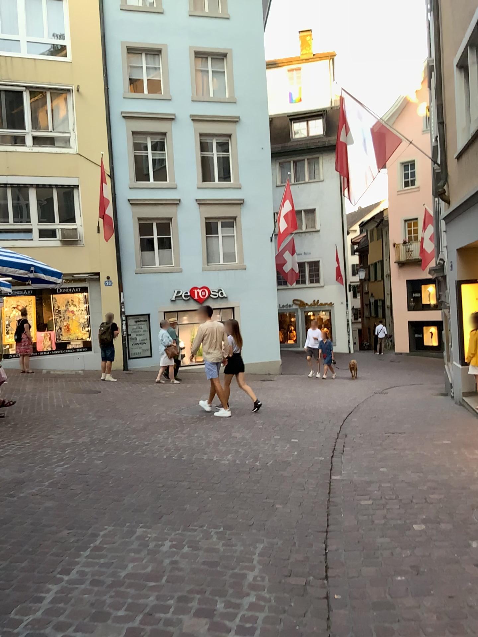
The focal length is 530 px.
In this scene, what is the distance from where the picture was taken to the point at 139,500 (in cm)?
403

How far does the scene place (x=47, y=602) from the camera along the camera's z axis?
102 inches

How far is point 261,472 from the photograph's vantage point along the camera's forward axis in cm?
481

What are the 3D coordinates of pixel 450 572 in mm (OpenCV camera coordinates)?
(1142, 1401, 2840)

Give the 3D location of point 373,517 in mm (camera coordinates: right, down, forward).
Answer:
(945, 1438, 3691)

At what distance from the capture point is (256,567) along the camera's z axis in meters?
2.98

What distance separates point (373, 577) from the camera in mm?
2848

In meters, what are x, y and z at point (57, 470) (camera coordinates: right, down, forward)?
(-1.62, 1.42, 4.73)

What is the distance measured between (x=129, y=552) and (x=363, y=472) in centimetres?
240

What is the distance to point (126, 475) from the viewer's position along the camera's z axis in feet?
15.2

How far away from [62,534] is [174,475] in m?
1.41

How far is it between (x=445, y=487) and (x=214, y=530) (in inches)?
77.3

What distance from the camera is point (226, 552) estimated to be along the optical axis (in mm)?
3160

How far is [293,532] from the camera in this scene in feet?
11.5

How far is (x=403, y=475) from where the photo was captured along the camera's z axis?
15.1ft
